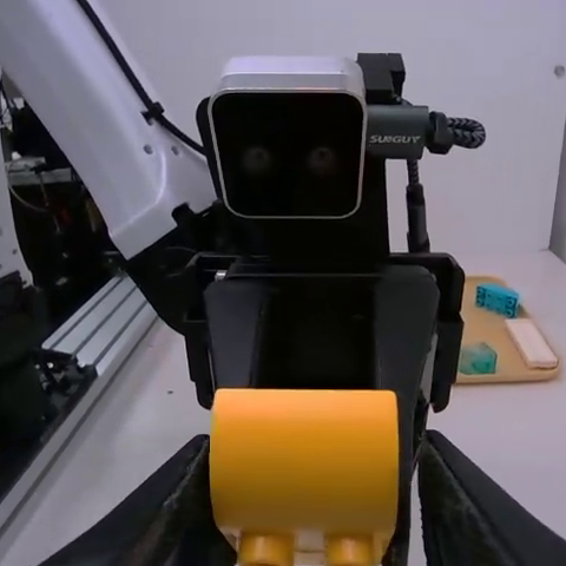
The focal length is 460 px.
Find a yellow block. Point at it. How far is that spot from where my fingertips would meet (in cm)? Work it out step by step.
Where the fingertips would meet: pixel (318, 458), depth ≈ 9.5 cm
Yellow block: pixel (304, 460), depth ≈ 7.6 cm
Ahead = object depth − fingertip depth = 7.6 − 9.5 = -1.9 cm
Right of the fingertips ≈ -0.2 cm
Down from the fingertips ≈ -0.7 cm
Distance = √(ahead² + right² + down²) = √((-1.9)² + (-0.2)² + (-0.7)²) = 2.0 cm
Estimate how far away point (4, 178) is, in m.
0.34
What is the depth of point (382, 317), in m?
0.14
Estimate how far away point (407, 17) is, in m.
0.69
